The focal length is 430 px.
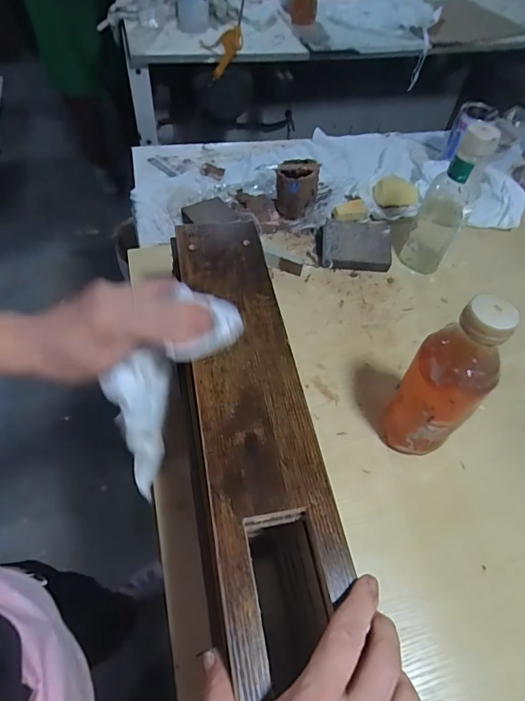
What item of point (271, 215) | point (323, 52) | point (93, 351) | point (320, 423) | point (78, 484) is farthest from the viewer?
point (78, 484)

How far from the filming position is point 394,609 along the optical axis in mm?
397

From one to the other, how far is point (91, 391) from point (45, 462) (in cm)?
24.5

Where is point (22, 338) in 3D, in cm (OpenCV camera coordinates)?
(-17.8, -0.9, 32.2)

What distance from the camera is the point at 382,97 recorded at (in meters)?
1.616

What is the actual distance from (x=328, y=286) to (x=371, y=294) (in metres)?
0.062

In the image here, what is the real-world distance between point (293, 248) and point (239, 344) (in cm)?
33.0

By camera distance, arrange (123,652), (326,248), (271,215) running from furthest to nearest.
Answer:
(123,652) → (271,215) → (326,248)

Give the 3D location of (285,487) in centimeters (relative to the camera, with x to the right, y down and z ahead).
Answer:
(1.6, 9.6, 30.7)

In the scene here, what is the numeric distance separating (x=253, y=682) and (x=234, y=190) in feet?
2.219

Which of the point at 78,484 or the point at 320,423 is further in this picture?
the point at 78,484

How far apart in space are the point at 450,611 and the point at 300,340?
325mm

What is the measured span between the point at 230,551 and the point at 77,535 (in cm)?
109.6

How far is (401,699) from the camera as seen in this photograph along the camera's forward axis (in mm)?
232

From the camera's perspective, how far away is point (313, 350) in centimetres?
55.7

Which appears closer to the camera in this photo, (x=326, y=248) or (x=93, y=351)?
(x=93, y=351)

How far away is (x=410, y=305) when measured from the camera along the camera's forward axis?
0.608 meters

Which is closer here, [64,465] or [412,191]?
[412,191]

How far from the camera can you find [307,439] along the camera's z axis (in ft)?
1.076

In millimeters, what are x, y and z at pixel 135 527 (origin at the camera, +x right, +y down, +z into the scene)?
(-350, 487, 1198)

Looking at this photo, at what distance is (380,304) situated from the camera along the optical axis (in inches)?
23.99

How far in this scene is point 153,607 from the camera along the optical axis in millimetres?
1026

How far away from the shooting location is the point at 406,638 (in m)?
0.386
